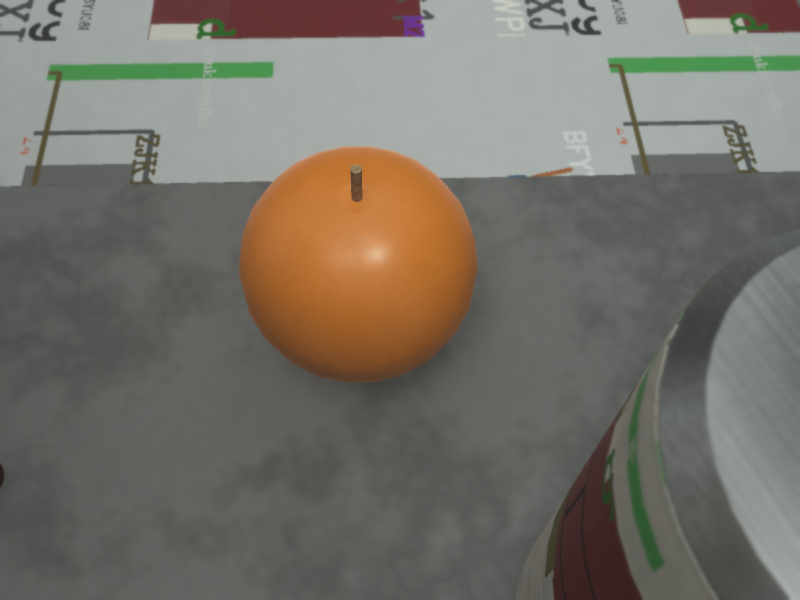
> How far is the surface at (267, 175) located from the surface at (324, 115)?
Options: 15 millimetres | 63 millimetres | 31 millimetres
31 millimetres
> How far is the surface at (260, 297) located from the surface at (745, 539)?
Options: 131 millimetres | 80 millimetres
131 millimetres
> How far is the surface at (706, 114) located from the surface at (590, 410)?
Options: 79 millimetres | 120 millimetres
120 millimetres
> Report the depth value at the surface at (260, 297).
Options: 62 millimetres | 340 millimetres | 109 millimetres | 193 millimetres
193 millimetres
> which one closer to camera, the surface at (745, 539) or the surface at (267, 175)?
Options: the surface at (745, 539) | the surface at (267, 175)
the surface at (745, 539)
> Which is the far one, the surface at (590, 410) or the surface at (747, 549)?
Options: the surface at (747, 549) | the surface at (590, 410)
the surface at (590, 410)
